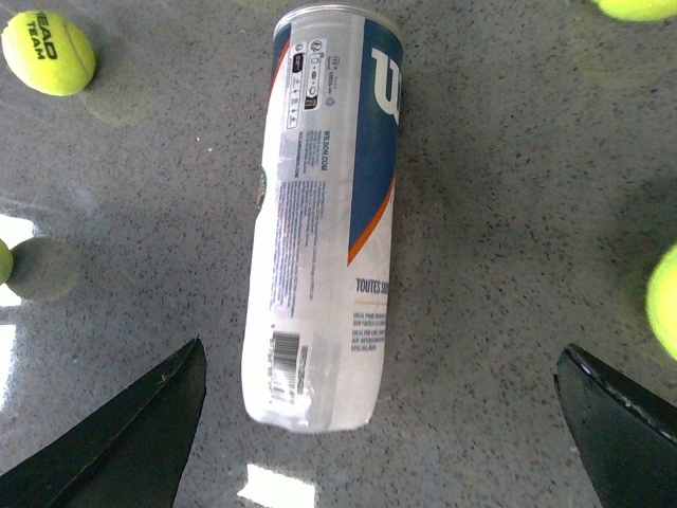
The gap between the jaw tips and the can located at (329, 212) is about 11 cm.
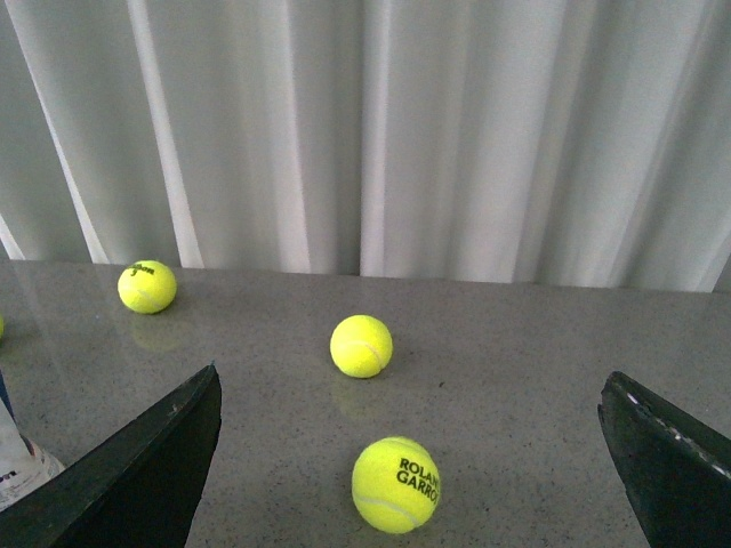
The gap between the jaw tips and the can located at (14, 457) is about 34 cm.
